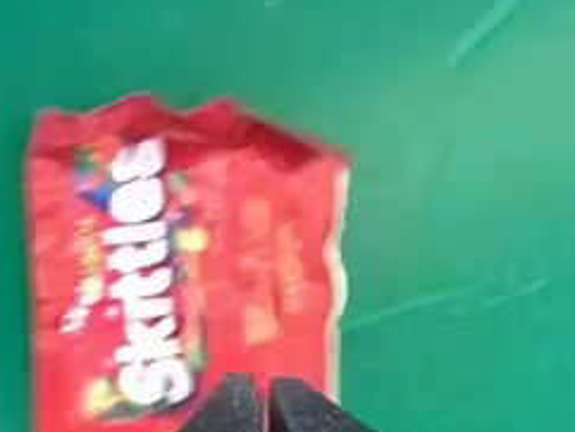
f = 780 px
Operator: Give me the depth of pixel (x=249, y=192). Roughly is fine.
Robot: around 17 centimeters
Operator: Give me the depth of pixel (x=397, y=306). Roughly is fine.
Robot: around 19 centimeters
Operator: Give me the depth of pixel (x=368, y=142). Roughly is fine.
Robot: around 19 centimeters
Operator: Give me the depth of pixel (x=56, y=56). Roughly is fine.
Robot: around 17 centimeters
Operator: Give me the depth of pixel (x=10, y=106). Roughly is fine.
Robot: around 16 centimeters
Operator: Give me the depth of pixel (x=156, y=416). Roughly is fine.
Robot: around 17 centimeters
